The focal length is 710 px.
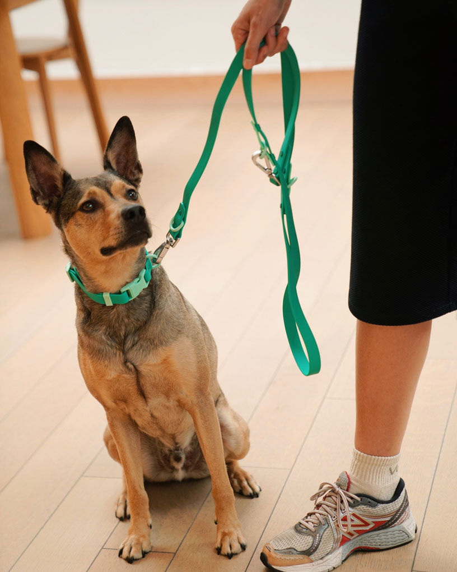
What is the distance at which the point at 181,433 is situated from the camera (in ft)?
5.96

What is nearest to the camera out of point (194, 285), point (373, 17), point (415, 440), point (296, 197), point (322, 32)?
point (373, 17)

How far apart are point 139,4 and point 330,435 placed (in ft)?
16.0

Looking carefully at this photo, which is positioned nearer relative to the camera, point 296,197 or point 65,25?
point 296,197

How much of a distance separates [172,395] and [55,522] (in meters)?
0.54

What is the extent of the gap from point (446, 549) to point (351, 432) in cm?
53

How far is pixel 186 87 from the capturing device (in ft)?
19.7

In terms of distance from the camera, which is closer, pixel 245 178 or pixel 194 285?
pixel 194 285

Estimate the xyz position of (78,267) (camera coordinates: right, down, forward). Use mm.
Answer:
(-360, -44, 1703)

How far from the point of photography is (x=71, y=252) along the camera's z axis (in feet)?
5.62

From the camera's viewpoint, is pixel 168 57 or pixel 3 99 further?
pixel 168 57

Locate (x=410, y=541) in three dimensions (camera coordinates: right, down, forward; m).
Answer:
(0.42, 0.60, 1.65)

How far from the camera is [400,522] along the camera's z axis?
1.64 meters

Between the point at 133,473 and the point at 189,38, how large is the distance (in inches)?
195

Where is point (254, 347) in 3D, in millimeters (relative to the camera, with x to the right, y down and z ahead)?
(96, 229, 2627)

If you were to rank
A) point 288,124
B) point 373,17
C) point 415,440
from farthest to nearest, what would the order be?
point 415,440 → point 288,124 → point 373,17

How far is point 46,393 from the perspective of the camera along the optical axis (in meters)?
2.48

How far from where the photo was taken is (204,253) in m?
3.45

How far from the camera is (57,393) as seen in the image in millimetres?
2471

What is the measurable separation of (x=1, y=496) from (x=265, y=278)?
1.52m

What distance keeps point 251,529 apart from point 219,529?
95 millimetres

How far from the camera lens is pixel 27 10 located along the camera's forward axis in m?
6.40

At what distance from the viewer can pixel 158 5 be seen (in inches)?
233
